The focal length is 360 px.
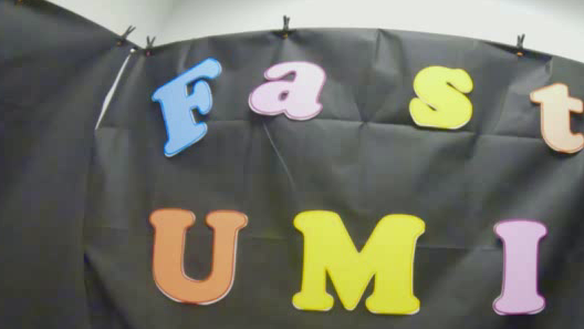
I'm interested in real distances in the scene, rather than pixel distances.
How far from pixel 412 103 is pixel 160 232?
0.90 metres

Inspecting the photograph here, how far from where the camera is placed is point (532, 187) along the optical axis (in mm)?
872

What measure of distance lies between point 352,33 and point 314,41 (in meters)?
0.13

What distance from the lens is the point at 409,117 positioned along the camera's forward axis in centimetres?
105.0

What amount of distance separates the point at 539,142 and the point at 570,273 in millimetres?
482

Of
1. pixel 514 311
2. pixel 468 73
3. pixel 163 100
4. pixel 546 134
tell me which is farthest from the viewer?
pixel 163 100

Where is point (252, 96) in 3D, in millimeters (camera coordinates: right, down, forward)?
(-146, -266, 1198)

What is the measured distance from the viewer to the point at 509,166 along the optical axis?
0.91 metres

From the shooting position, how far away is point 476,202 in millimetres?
897

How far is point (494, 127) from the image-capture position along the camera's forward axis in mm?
975

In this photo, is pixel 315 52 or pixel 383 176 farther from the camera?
pixel 315 52

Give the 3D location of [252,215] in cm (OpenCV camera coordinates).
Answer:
(-11.6, 16.2, 103.8)

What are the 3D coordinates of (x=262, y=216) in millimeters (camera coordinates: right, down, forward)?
(-86, 166, 1030)

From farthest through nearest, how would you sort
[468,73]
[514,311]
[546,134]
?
[468,73]
[546,134]
[514,311]

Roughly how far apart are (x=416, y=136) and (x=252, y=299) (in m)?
0.71

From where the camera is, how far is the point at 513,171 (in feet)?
2.96

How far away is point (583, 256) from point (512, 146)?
0.45 metres

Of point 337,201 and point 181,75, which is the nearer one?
point 337,201

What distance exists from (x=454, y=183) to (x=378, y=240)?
287mm

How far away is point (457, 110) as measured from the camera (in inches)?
40.44

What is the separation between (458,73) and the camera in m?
1.08

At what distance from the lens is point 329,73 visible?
3.875ft
